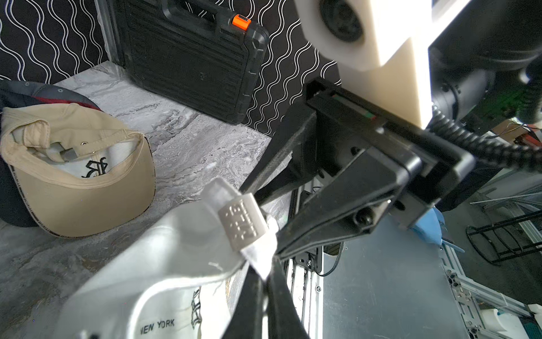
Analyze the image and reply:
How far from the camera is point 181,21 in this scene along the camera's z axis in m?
0.445

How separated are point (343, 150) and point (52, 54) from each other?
763 mm

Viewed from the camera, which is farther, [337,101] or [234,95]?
[234,95]

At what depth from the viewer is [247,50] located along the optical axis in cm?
46.4

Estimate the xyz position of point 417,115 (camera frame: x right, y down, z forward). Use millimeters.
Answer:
(77, -22, 97)

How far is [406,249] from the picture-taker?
0.584 metres

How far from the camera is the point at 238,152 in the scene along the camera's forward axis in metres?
0.582

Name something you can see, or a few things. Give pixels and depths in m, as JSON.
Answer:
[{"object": "buckle", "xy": [242, 223], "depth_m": 0.084}]

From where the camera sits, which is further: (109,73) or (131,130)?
(109,73)

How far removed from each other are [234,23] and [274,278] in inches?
19.91

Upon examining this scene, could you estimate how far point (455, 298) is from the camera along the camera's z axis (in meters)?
0.540

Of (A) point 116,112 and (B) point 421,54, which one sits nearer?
(B) point 421,54

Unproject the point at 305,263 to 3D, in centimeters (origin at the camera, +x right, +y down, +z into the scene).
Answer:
(9.0, 22.4, 44.0)

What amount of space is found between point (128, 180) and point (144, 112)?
252mm

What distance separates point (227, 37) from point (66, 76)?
497mm

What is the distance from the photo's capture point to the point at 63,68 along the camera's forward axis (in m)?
0.532

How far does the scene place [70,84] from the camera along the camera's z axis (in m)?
0.518

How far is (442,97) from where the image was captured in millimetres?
135
